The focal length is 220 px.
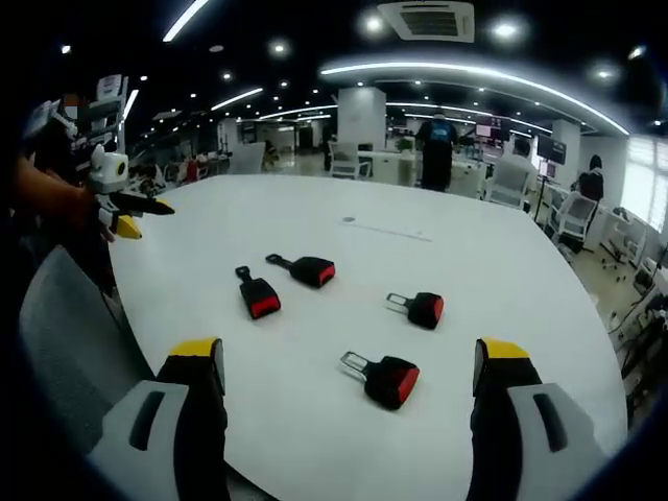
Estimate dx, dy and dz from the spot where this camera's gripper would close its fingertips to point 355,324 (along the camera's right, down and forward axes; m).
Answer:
(0.016, 0.046, 0.171)

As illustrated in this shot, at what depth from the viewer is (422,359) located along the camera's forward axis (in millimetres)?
234

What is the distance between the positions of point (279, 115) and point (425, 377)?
6.905m

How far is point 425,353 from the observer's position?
0.243 meters

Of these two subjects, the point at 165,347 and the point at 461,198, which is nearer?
the point at 165,347

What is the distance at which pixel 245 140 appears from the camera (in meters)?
5.558

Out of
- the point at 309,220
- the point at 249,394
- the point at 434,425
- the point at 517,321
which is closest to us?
the point at 434,425

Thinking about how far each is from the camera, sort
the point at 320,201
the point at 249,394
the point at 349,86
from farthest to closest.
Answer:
the point at 349,86 > the point at 320,201 > the point at 249,394

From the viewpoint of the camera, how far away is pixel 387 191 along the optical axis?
958mm

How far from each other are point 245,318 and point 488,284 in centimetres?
43.3

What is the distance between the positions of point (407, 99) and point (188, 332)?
645.4 centimetres

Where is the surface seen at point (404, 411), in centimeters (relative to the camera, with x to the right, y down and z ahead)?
(6.6, 17.1, 17.6)

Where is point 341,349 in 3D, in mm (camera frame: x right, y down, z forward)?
(1, 129, 259)

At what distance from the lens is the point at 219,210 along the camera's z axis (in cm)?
82.1

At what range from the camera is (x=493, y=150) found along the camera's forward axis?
241.2 centimetres

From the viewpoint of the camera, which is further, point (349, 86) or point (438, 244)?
point (349, 86)

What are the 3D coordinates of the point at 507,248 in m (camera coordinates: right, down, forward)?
(0.446, 0.004, 0.468)

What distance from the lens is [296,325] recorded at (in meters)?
0.297

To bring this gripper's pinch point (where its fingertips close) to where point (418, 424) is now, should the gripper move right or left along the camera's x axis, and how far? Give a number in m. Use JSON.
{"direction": "right", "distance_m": 0.074}

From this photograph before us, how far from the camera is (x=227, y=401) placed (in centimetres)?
18.0

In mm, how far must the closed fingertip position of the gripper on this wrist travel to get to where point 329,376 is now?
132

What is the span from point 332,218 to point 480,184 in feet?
9.163

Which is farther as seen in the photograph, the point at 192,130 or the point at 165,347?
the point at 192,130

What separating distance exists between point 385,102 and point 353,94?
2.904 feet

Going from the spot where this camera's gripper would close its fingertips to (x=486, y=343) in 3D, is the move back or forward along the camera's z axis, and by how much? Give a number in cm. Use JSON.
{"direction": "back", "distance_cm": 6.8}

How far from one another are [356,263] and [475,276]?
9.61 inches

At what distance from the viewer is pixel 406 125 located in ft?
16.530
